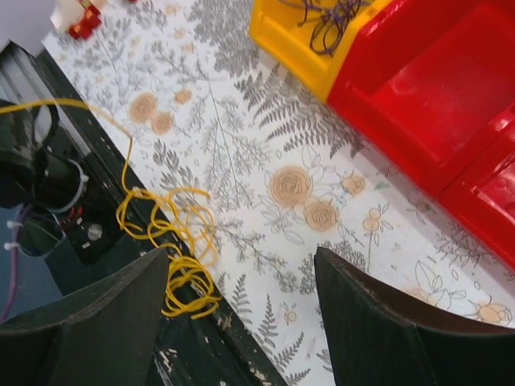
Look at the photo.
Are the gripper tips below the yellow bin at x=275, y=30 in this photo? Yes.
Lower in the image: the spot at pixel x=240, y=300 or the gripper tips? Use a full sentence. In the image, the spot at pixel x=240, y=300 appears lower than the gripper tips.
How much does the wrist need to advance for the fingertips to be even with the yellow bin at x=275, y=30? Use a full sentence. Moving straight along its axis, the tool tip reaches the level of the yellow bin after 25.4 cm.
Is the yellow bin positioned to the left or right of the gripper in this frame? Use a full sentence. Measured against the claw, the yellow bin lies right.
